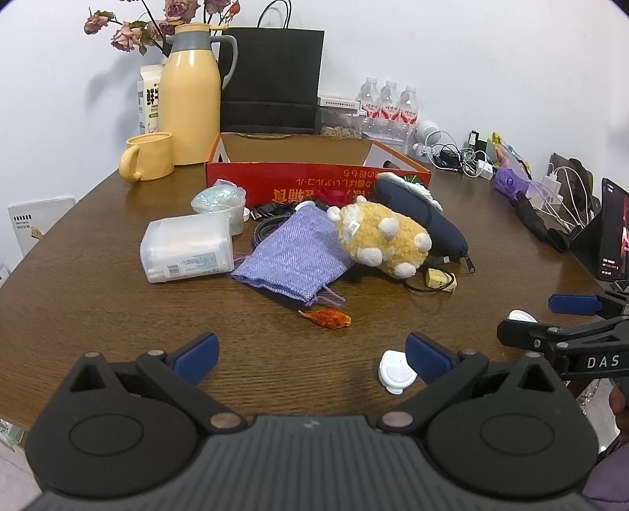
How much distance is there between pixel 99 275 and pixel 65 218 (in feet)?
0.685

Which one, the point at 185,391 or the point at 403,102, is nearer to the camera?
the point at 185,391

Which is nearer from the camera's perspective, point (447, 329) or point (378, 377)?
point (378, 377)

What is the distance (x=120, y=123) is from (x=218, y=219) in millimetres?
739

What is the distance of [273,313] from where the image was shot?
0.239m

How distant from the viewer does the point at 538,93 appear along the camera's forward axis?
0.752 m

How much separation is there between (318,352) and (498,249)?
34.4 cm

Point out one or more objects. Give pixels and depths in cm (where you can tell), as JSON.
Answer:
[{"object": "orange wrapper", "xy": [326, 317], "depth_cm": 22.7}, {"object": "purple knit pouch", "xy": [293, 258], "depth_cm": 26.4}, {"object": "wooden table", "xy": [98, 283], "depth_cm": 23.8}, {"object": "small white flip cap", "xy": [396, 372], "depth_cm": 18.7}, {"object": "open red carton", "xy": [315, 173], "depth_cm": 37.2}, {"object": "clear plastic box", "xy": [187, 248]}]

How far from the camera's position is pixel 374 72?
714 millimetres

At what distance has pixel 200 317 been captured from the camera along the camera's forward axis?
22.5cm

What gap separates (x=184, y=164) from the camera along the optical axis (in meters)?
0.546

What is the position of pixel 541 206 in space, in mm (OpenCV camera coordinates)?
(627, -155, 613)

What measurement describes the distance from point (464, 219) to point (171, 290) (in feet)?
1.528

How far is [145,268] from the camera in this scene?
230mm

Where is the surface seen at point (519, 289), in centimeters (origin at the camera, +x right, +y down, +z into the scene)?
(26.3, 3.4, 30.6)

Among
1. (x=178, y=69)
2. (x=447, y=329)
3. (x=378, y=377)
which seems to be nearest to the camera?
(x=378, y=377)

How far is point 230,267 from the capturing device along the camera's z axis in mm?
262

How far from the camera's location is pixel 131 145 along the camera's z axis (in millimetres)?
426
